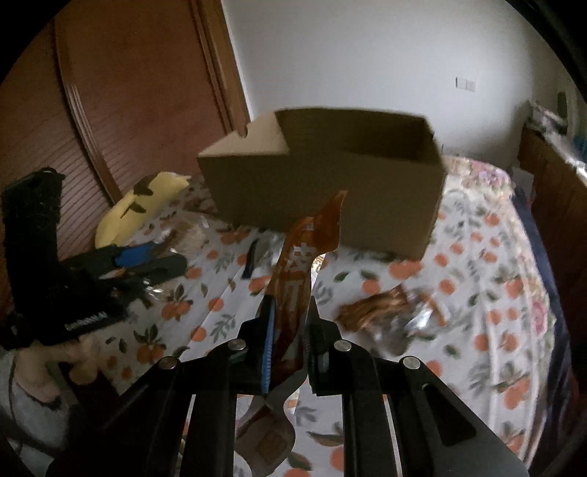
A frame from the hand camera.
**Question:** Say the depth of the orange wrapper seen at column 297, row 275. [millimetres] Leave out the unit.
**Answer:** 122

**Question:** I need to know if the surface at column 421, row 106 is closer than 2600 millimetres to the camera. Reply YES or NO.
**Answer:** YES.

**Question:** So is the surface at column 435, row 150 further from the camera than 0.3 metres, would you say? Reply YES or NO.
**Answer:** NO.

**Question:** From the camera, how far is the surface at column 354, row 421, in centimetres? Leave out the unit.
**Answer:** 4.5

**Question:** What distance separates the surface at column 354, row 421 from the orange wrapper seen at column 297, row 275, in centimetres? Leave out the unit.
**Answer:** 8.4

